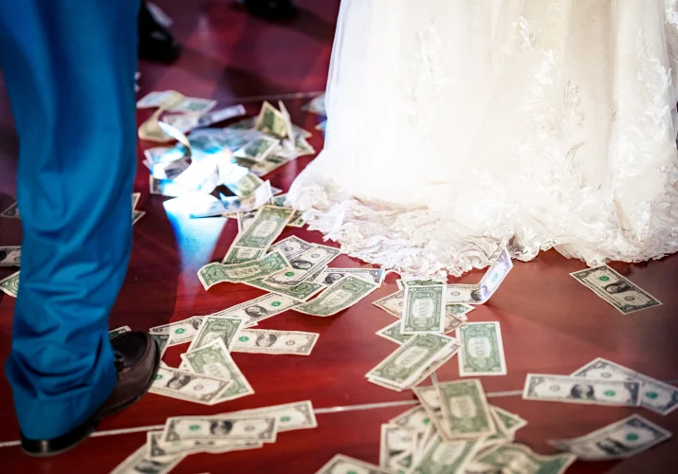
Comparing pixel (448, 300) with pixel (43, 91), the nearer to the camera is pixel (43, 91).
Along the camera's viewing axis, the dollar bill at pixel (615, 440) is one hundred fifty-five centimetres out.
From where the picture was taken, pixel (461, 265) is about one hundred eighty-nine centimetres away.
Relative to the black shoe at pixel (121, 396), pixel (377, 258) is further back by thirty centimetres.
